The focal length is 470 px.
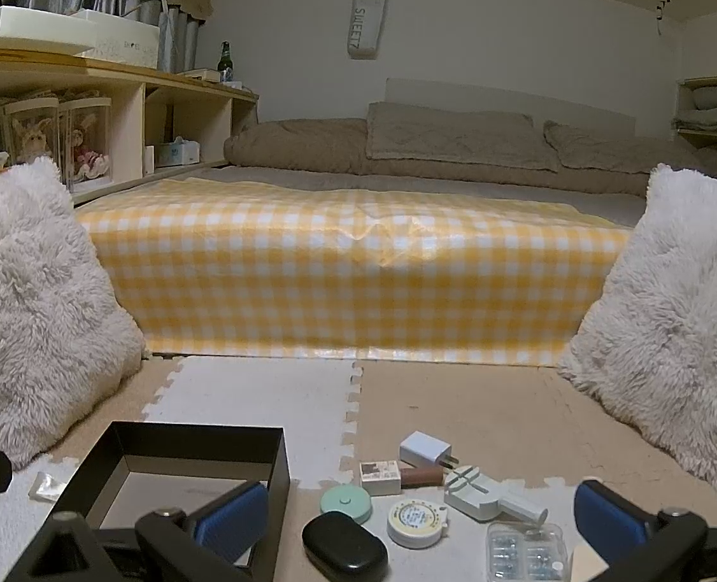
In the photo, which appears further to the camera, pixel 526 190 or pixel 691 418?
pixel 526 190

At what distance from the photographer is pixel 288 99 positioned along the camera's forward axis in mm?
1991

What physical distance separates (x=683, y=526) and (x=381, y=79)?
211.7cm

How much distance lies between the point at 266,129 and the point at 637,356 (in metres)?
1.618

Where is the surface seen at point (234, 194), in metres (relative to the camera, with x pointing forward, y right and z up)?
(0.822, -0.225, 0.176)

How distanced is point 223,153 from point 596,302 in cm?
150.4

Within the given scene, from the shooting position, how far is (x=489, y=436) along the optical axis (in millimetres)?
532

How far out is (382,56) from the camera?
1905mm

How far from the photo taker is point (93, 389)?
1.871ft

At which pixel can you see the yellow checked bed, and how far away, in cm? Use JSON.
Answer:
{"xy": [352, 282], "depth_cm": 67.2}

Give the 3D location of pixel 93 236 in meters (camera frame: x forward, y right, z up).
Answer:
(0.677, -0.427, 0.102)

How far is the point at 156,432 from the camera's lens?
447 millimetres

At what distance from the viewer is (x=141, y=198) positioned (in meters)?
0.801

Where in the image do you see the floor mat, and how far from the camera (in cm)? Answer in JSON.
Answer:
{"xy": [263, 397], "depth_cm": 63.2}

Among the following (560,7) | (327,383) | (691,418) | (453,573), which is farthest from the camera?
(560,7)

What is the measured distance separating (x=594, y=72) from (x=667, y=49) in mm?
438

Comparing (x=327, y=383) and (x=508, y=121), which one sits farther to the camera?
(x=508, y=121)

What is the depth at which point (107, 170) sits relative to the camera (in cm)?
103.0

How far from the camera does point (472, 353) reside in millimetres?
722
